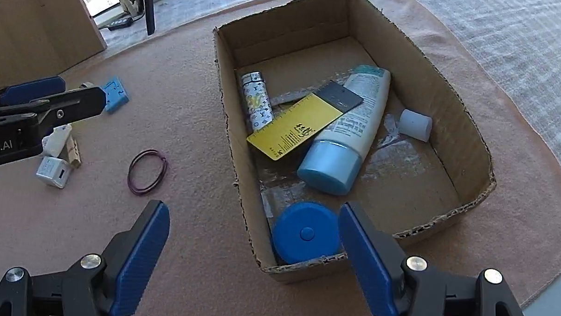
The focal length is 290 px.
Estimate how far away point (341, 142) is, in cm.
20.7
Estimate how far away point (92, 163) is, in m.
0.320
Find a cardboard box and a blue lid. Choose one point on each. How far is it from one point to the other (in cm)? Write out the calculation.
Cardboard box: at (414, 187), depth ≈ 20.1 cm
Blue lid: at (329, 168), depth ≈ 19.8 cm
Gap across the image ≈ 7.7 cm
Depth gap = 20.1 − 19.8 = 0.3 cm
Straight-line distance = √(gap across the image² + depth gap²) = √(7.7² + 0.3²) = 7.7 cm
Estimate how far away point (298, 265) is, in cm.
13.9
